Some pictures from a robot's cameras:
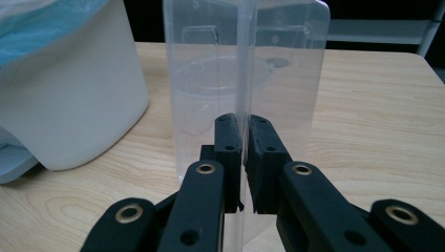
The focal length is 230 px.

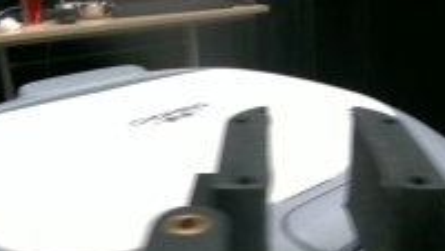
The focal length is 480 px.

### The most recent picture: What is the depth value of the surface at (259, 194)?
7.9cm

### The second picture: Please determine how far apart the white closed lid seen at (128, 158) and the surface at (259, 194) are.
10.4cm

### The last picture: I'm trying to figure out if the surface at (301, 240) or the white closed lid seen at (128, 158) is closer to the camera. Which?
the surface at (301, 240)

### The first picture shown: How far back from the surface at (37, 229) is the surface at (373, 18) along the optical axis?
131.8cm

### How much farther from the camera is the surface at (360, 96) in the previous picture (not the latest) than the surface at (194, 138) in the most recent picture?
12.9cm

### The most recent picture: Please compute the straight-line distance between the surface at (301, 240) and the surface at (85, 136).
10.4cm

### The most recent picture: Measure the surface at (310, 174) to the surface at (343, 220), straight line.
2.8cm

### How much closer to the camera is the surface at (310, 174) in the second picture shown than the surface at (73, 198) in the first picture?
6.4cm

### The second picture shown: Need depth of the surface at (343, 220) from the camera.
13.6cm

